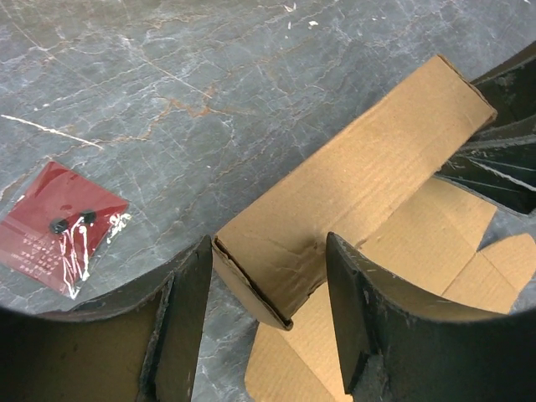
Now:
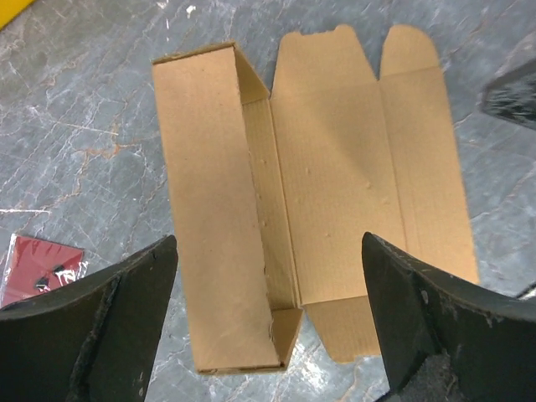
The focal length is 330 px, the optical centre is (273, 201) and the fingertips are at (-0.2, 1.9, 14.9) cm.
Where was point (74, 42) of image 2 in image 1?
[194, 1]
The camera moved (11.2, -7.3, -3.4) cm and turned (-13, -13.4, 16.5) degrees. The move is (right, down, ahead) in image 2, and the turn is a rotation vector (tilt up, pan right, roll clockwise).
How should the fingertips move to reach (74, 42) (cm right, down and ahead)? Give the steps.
In image 1: (194, 1)
Lens distortion: small
Without the rotation = (194, 1) rotated by (13, 13.4, -16.5) degrees = (194, -78)
Parallax in x = 194 - 74 = 120 px
Pixels from centre = 194 - 273 = -79 px
Depth = (focal length * move right - pixels from centre * move ahead) / parallax = (330 * 11.2 - (-79) * (-3.4)) / 120 = (3696 - 268.6) / 120 = 3427.4 / 120 = 28.6 cm
Right of the camera ~ -17.5 cm
Down from the camera ~ -14.0 cm
From the fingertips = (right, down, depth) - fingertips = (-17.5, -14.0, 28.6) - (-0.2, 1.9, 14.9) = (-17.3, -15.9, 13.7) cm
Would closing now pinch that exact spot? no
